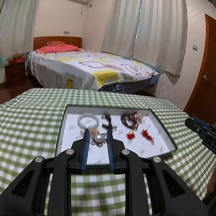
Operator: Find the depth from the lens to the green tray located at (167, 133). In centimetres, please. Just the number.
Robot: 29.6
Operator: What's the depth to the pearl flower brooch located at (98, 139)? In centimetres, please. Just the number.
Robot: 12.0
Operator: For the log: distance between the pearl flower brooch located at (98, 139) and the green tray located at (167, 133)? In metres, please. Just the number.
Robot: 0.281
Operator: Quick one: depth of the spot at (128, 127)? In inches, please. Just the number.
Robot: 13.2
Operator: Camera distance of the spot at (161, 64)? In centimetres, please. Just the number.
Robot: 144.1
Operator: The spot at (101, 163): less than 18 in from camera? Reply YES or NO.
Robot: YES
